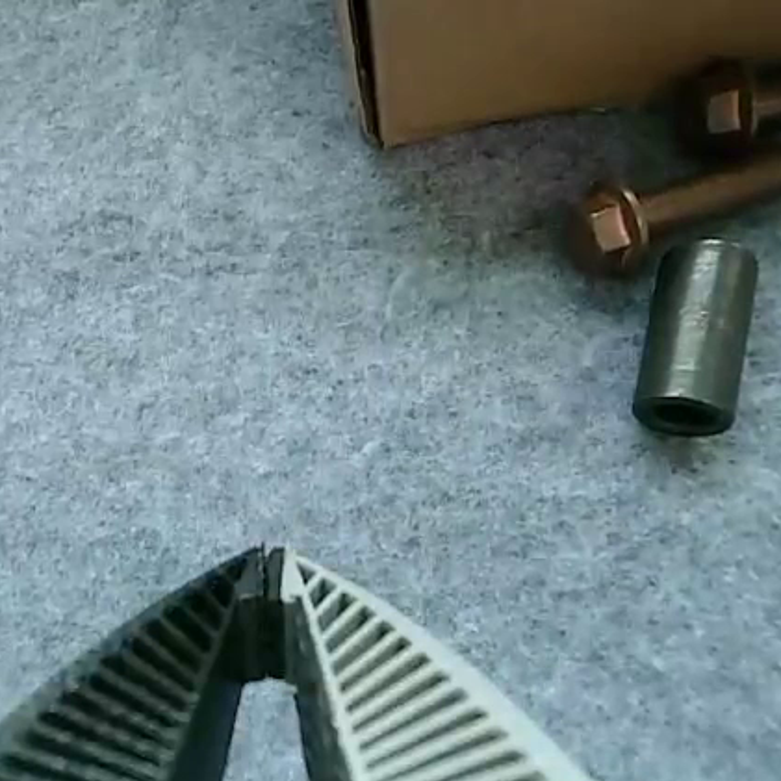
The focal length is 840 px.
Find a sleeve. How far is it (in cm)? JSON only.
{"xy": [692, 336], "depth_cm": 14.8}
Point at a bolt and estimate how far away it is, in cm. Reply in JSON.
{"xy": [754, 177], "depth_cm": 16.2}
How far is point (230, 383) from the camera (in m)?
0.171
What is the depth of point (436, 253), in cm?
17.5
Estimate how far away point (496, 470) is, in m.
0.157
